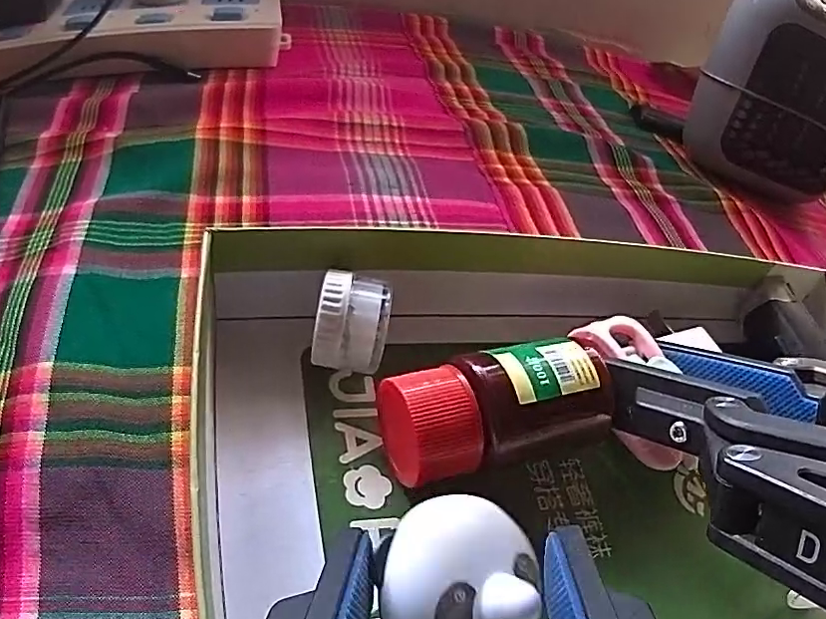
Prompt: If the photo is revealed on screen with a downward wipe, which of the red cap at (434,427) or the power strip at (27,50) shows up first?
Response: the power strip

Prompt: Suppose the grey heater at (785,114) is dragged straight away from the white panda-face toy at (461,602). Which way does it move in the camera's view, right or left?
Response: right

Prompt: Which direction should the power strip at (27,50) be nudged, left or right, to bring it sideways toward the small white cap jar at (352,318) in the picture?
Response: right

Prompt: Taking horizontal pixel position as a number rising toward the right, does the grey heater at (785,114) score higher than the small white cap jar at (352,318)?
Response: yes

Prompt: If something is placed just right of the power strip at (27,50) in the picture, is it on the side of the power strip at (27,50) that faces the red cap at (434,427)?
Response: yes

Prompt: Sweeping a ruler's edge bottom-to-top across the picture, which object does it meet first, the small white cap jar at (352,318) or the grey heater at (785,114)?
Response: the small white cap jar

